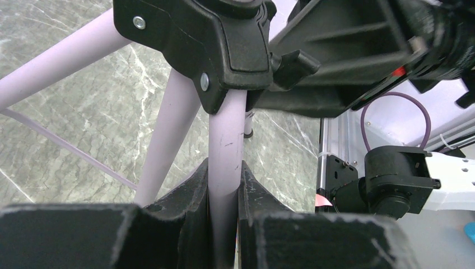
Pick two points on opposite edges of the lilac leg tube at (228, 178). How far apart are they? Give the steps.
Real size ≈ 1.2 cm
Edge pixels: (208, 177), (240, 179)
Size in pixels = √((240 − 208)² + (179 − 177)²) = 32 px
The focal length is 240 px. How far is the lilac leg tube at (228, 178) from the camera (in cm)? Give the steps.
Distance from the camera = focal length × real size ÷ size in pixels = 240 × 1.2 ÷ 32 = 9.0 cm
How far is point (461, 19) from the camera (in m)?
0.170
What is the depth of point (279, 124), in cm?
46.8
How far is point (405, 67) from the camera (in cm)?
13.4
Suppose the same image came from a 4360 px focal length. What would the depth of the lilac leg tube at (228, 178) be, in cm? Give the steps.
Distance from the camera = focal length × real size ÷ size in pixels = 4360 × 1.2 ÷ 32 = 163.5 cm
